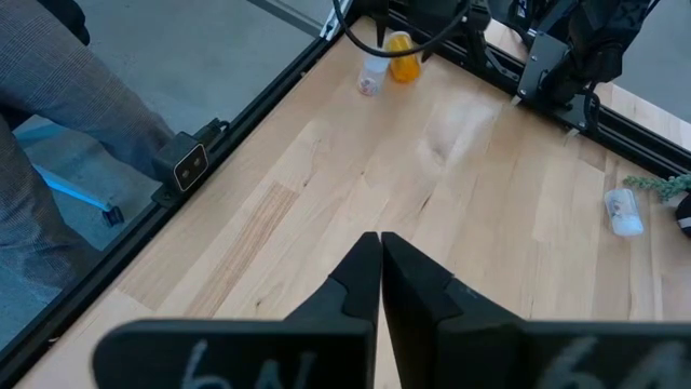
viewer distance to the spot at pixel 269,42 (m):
1.718
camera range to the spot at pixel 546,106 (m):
0.561
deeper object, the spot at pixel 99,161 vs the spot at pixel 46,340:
spot at pixel 99,161
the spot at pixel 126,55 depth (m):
1.491
